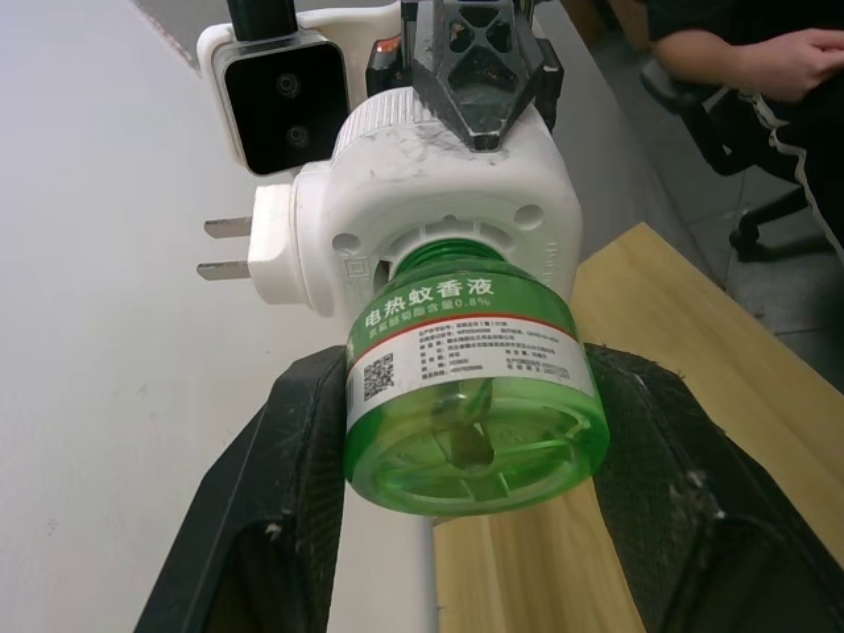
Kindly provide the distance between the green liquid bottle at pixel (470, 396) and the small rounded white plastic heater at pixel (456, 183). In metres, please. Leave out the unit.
0.043
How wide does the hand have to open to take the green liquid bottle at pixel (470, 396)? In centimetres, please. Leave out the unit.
3.7
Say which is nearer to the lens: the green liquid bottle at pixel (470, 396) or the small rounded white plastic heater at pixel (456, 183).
green liquid bottle
